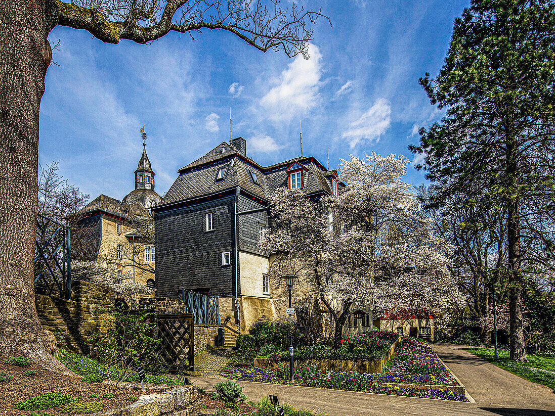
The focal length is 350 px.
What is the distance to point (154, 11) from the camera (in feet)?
26.0

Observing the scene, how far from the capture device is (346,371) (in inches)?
437

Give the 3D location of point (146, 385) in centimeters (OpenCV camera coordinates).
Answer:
(-204, 277, 542)

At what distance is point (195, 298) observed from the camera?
18.7 m

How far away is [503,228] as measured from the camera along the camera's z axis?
16681 mm

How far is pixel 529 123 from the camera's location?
11398 millimetres

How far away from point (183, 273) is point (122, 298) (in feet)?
49.7

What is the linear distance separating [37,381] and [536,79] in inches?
583

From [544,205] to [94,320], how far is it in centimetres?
1339

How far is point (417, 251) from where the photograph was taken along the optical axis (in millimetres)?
17131

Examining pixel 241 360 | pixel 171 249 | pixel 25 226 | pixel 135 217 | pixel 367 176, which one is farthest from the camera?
pixel 135 217

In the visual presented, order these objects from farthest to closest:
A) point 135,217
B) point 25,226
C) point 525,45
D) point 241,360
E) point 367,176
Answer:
1. point 135,217
2. point 367,176
3. point 241,360
4. point 525,45
5. point 25,226

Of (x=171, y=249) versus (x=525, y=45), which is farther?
(x=171, y=249)

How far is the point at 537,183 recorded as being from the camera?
10804 millimetres

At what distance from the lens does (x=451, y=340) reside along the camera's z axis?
26666 mm

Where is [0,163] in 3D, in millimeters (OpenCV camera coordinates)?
(-4484, -729, 5633)

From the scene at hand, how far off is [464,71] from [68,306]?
14.4 meters

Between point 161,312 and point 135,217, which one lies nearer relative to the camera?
point 161,312

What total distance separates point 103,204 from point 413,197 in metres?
32.8

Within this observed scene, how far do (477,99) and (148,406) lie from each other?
46.5 feet

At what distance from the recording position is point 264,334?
1449 centimetres

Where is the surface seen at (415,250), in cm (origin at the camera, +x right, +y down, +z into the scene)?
(684, 212, 1730)

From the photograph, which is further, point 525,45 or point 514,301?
point 514,301
